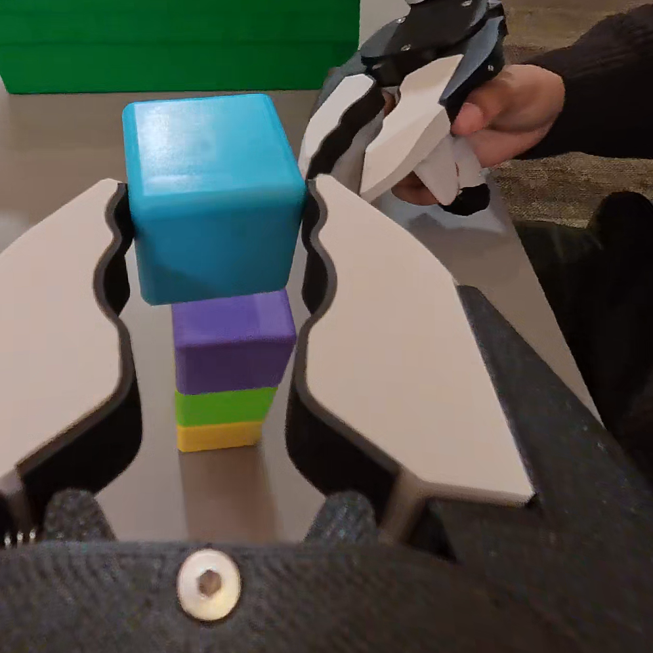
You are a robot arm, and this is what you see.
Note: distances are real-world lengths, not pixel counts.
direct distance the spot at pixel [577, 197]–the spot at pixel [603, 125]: 1236 mm
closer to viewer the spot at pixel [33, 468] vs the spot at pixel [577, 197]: the spot at pixel [33, 468]
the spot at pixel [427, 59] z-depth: 279 mm
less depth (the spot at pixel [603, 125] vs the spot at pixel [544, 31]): the spot at pixel [603, 125]
